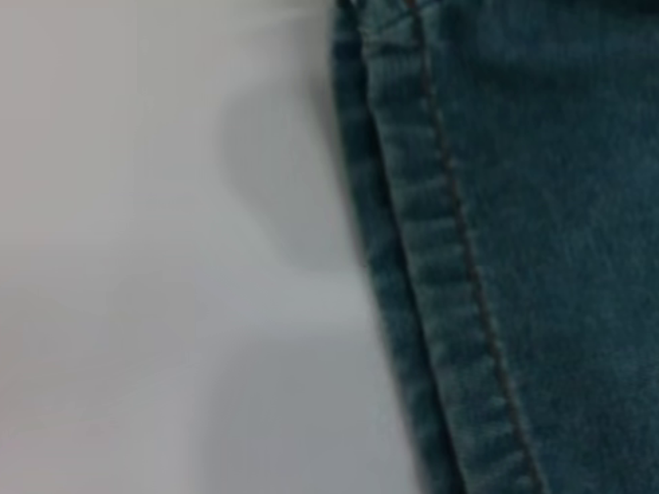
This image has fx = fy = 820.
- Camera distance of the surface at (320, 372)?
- About 21.1 cm from the camera.
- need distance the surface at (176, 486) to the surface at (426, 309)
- Roughly 7.7 cm in a straight line.
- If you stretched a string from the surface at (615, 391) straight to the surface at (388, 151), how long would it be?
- Estimated: 8.5 cm.
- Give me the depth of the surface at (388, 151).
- About 21.9 cm from the camera.
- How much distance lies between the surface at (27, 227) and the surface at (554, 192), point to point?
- Just about 14.1 cm.
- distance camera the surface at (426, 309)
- Close to 21.1 cm.
